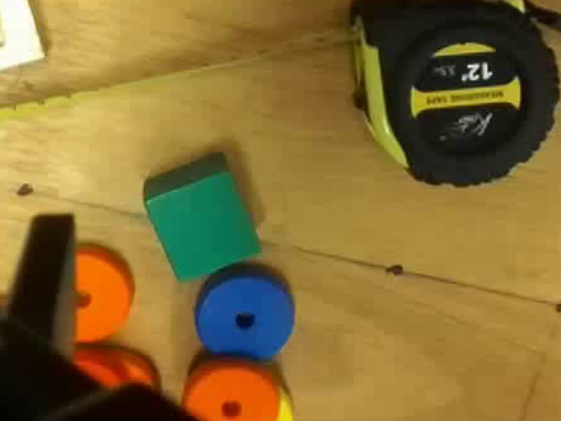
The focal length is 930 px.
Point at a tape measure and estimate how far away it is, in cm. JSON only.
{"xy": [458, 84], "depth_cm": 30.0}
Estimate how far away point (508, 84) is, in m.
0.300
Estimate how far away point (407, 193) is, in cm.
34.6
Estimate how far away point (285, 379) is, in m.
0.368
